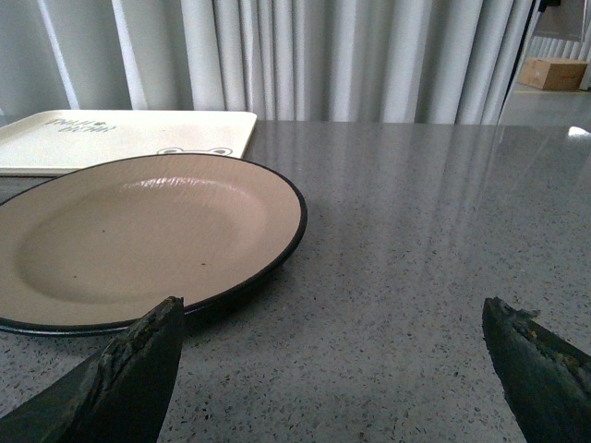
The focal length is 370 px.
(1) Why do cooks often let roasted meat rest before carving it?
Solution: Resting helps the meat keep more of its juices when it is cut.
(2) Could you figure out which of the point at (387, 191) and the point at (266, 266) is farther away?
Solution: I think the point at (387, 191).
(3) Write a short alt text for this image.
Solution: Tan plate on a speckled grey tabletop
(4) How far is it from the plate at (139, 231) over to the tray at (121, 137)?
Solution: ~33.4 cm
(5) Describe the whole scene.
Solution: A glossy, speckled grey table fills most of the view, with a round tan dish with a dark rim on the left and a flat cream board or tray behind it. Pale pleated curtains hang in the background, and a brown box is visible at the upper right. Two dark gripper fingers reach in from the bottom of the view.
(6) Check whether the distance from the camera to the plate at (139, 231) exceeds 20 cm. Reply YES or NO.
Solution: YES.
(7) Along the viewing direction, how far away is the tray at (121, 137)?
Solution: Approximately 56.6 cm.
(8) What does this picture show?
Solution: It shows a tan plate with a dark rim and a flat cream board or tray on a speckled grey table, with a pale curtain behind and dark gripper fingers in the foreground.
